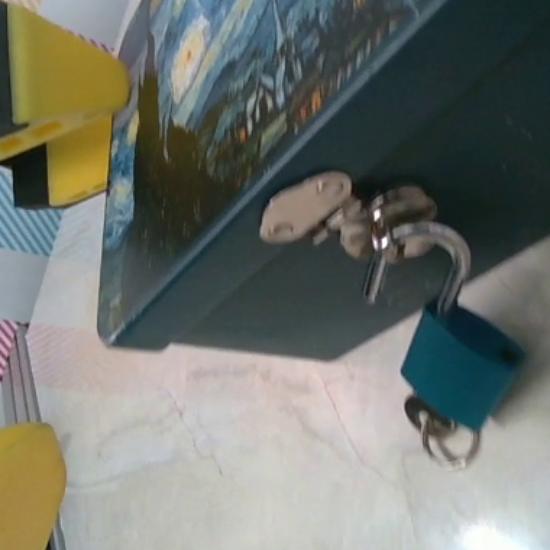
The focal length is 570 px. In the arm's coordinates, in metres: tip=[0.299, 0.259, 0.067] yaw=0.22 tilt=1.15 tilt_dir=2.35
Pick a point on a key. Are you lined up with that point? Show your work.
Key: pixel (442, 433)
Where the gripper would land if lowered vertically: (540, 458)
Error right in the picture: about -0.028 m
Error up in the picture: about 0.008 m
Picture right, in the arm's axes = (cos(yaw), sin(yaw)) = (cos(0.22), sin(0.22)) = (0.976, 0.218)
Picture up, in the arm's axes = (-sin(yaw), cos(yaw)) = (-0.218, 0.976)
Move = error right * picture right + error up * picture up = -0.028 * (0.976, 0.218) + 0.008 * (-0.218, 0.976) = (-0.029, 0.002) m
Target = tip + move = (0.299, 0.259) + (-0.029, 0.002) = (0.270, 0.261) m
Distance to move = sqrt((-0.029)^2 + 0.002^2) = 0.029 m
Lined up (within 0.02 m)? 0.029 >= 0.02, so no
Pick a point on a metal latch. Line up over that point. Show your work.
Metal latch: pixel (313, 207)
Where the gripper would land if lowered vertically: (540, 458)
Error right in the picture: about 0.000 m
Error up in the picture: about 0.042 m
Picture right, in the arm's axes = (cos(yaw), sin(yaw)) = (cos(0.22), sin(0.22)) = (0.976, 0.218)
Picture up, in the arm's axes = (-sin(yaw), cos(yaw)) = (-0.218, 0.976)
Move = error right * picture right + error up * picture up = 0.000 * (0.976, 0.218) + 0.042 * (-0.218, 0.976) = (-0.009, 0.041) m
Target = tip + move = (0.299, 0.259) + (-0.009, 0.041) = (0.290, 0.300) m
Distance to move = sqrt((-0.009)^2 + 0.041^2) = 0.042 m
Lined up before the move (within 0.02 m)? 0.042 >= 0.02, so no
